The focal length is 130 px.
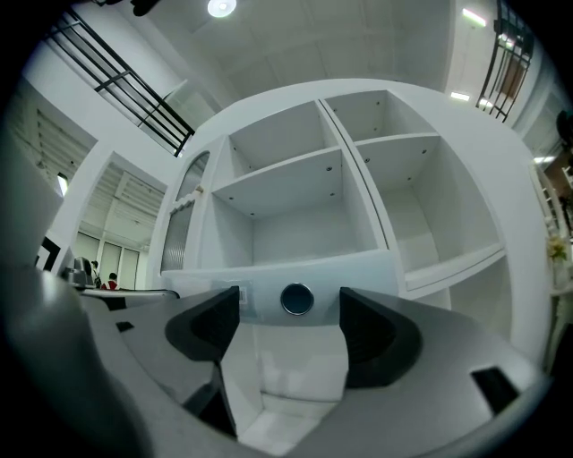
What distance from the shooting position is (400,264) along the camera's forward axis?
5.63 inches

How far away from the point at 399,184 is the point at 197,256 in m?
0.68

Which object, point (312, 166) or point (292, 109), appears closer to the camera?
point (312, 166)

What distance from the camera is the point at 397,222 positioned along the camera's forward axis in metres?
0.39

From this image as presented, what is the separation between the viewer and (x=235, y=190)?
0.40m

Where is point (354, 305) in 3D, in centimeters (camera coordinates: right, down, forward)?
(3.6, 4.4, 6.4)

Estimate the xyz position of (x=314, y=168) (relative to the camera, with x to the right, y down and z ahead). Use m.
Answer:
(0.067, -0.147, 0.336)

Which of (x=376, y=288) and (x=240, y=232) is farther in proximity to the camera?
(x=240, y=232)

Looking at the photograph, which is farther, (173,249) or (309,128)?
(309,128)

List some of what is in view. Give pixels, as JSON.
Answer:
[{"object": "round dark button", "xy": [295, 300]}]

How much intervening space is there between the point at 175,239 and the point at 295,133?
0.63 m

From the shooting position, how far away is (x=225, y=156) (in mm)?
483

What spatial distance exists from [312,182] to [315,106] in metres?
0.34

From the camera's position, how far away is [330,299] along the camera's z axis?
0.291ft

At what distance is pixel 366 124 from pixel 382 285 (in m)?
0.67

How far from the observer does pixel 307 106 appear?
428 millimetres

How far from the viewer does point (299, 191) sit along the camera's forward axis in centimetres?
42.9

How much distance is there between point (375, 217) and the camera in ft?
0.68
